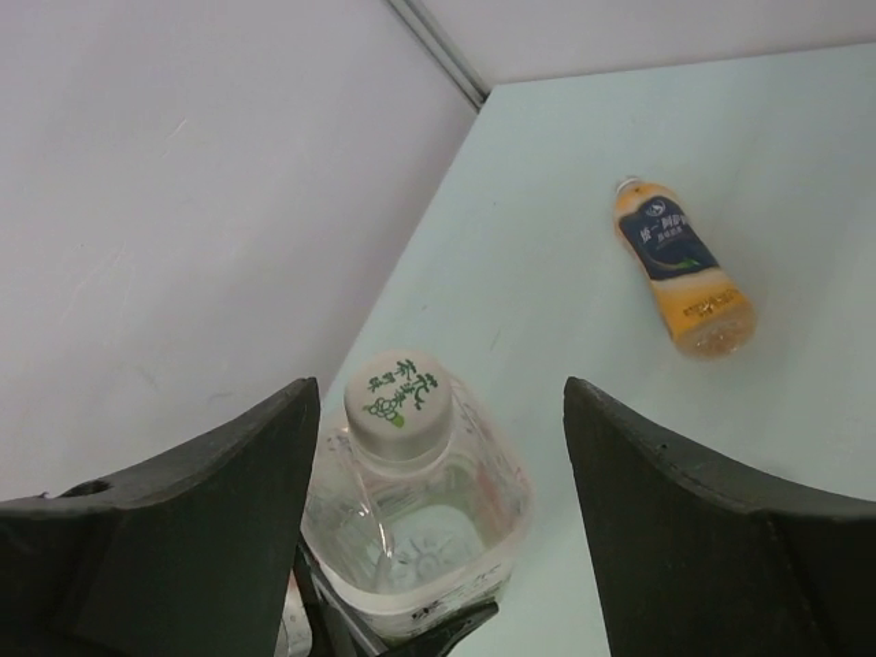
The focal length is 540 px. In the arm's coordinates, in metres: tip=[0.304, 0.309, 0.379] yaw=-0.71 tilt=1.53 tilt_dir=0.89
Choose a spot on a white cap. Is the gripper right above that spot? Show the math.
White cap: at (397, 397)
Where the gripper would land: (448, 397)
Error right in the picture ~ -0.012 m
Error up in the picture ~ 0.000 m
Picture right, in the arm's axes = (cos(yaw), sin(yaw)) = (cos(-0.71), sin(-0.71)) = (0.758, -0.652)
Picture up, in the arm's axes = (-sin(yaw), cos(yaw)) = (0.652, 0.758)
Move = error right * picture right + error up * picture up = -0.012 * (0.758, -0.652) + 0.000 * (0.652, 0.758) = (-0.009, 0.008) m
Target = tip + move = (0.304, 0.309) + (-0.009, 0.008) = (0.295, 0.317) m
Length of the move = sqrt((-0.009)**2 + 0.008**2) = 0.012 m
Lined up (within 0.02 m)? 0.012 < 0.02, so yes
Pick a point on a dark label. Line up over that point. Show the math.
Dark label: at (659, 232)
Where the gripper would land: (448, 397)
Error right in the picture ~ 0.024 m
Error up in the picture ~ 0.283 m
Picture right, in the arm's axes = (cos(yaw), sin(yaw)) = (cos(-0.71), sin(-0.71)) = (0.758, -0.652)
Picture up, in the arm's axes = (-sin(yaw), cos(yaw)) = (0.652, 0.758)
Move = error right * picture right + error up * picture up = 0.024 * (0.758, -0.652) + 0.283 * (0.652, 0.758) = (0.203, 0.199) m
Target = tip + move = (0.304, 0.309) + (0.203, 0.199) = (0.507, 0.508) m
Length of the move = sqrt(0.203**2 + 0.199**2) = 0.284 m
Lined up already (within 0.02 m)? 0.284 >= 0.02, so no
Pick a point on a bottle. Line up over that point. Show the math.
Bottle: at (709, 318)
Where the gripper would land: (448, 397)
Error right in the picture ~ 0.038 m
Error up in the picture ~ 0.179 m
Picture right, in the arm's axes = (cos(yaw), sin(yaw)) = (cos(-0.71), sin(-0.71)) = (0.758, -0.652)
Picture up, in the arm's axes = (-sin(yaw), cos(yaw)) = (0.652, 0.758)
Move = error right * picture right + error up * picture up = 0.038 * (0.758, -0.652) + 0.179 * (0.652, 0.758) = (0.146, 0.111) m
Target = tip + move = (0.304, 0.309) + (0.146, 0.111) = (0.450, 0.420) m
Length of the move = sqrt(0.146**2 + 0.111**2) = 0.183 m
Lined up already (within 0.02 m)? 0.183 >= 0.02, so no
